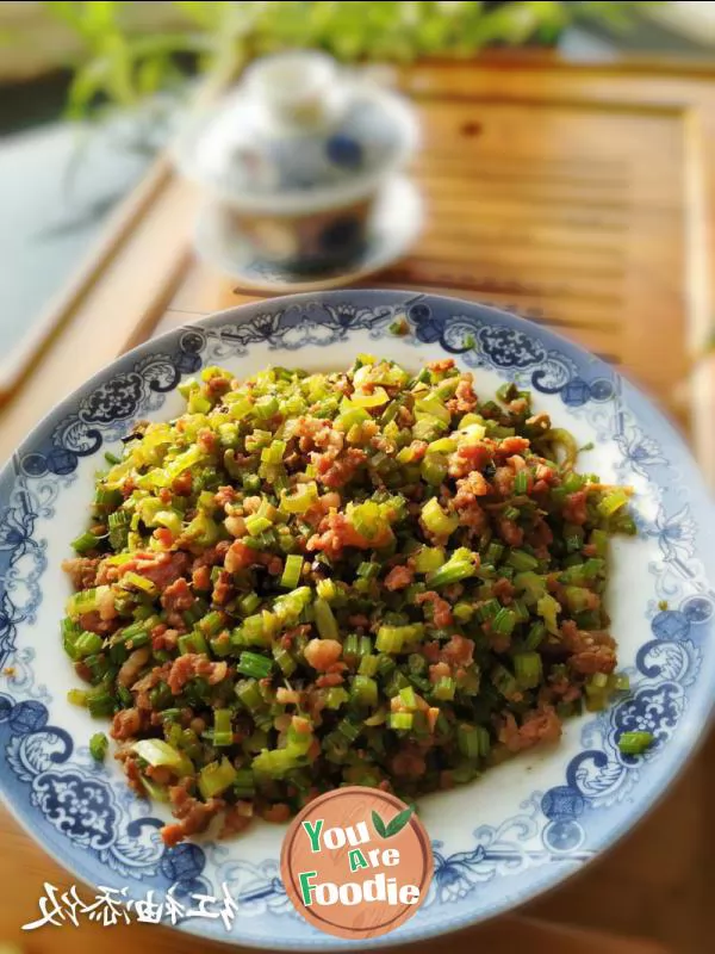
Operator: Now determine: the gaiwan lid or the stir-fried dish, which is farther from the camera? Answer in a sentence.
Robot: Comparing the stir-fried dish and the gaiwan lid, the more distant object is the gaiwan lid.
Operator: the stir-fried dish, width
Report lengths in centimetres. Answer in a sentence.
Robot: The stir-fried dish is roughly 17.6 centimetres across.
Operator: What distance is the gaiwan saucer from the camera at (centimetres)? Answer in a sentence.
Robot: Relative to the camera, the gaiwan saucer sits at a depth of 50.5 centimetres.
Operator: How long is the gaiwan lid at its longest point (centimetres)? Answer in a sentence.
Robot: End to end, the gaiwan lid spans about 10.5 centimetres.
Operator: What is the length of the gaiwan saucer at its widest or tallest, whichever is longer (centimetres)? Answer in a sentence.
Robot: At full length, the gaiwan saucer measures close to 9.2 centimetres.
